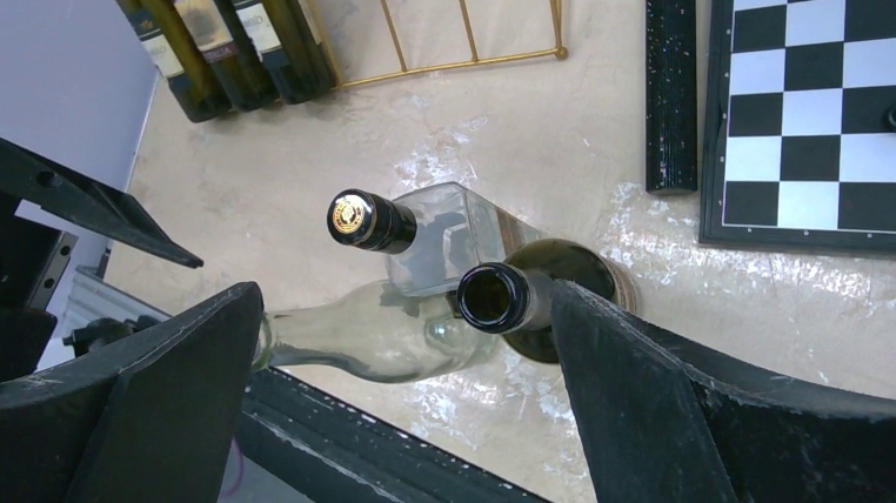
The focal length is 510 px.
So which is further, the chessboard at (801, 109) or the black cap at (370, 223)?
the chessboard
open gripper how much for the black cap at (370, 223)? Measure in inches.
1.0 inches
What's the as-the-crow-flies distance from the chessboard at (801, 109) to the black cap at (370, 223)? Measure in inches.
14.0 inches
